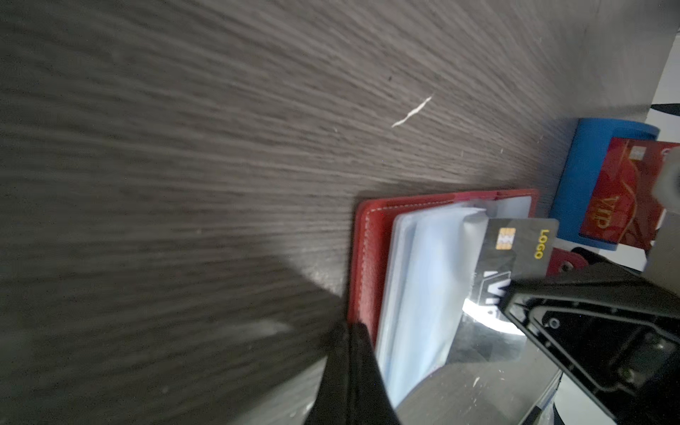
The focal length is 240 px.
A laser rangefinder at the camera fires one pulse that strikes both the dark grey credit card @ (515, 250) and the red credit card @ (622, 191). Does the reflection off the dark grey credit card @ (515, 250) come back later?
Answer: no
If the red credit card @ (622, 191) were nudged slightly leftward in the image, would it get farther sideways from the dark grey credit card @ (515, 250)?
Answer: no
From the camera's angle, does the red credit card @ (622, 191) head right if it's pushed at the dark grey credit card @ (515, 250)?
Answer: no
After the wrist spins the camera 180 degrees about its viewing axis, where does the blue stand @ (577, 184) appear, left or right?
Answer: left
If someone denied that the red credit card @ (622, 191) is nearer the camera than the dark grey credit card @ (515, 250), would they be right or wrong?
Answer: right
